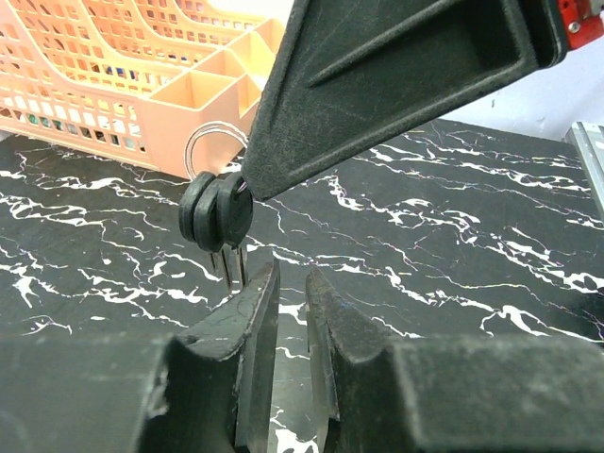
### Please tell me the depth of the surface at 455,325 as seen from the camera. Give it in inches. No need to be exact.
12

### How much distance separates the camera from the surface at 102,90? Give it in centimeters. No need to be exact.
38

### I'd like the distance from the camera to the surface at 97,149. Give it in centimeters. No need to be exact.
44

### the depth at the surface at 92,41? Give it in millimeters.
440

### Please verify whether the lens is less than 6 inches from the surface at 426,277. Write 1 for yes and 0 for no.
0

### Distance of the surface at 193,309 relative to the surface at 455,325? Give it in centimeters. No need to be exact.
21

